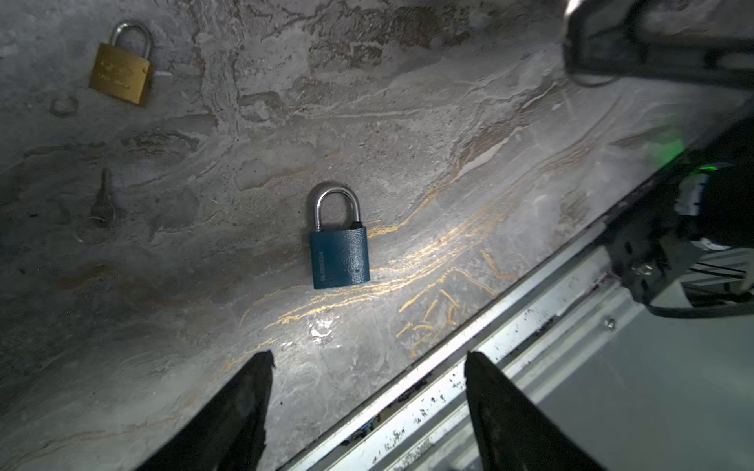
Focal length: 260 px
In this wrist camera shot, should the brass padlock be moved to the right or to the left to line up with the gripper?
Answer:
right
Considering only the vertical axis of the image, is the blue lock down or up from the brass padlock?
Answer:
down
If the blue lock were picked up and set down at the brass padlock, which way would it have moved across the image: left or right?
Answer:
left
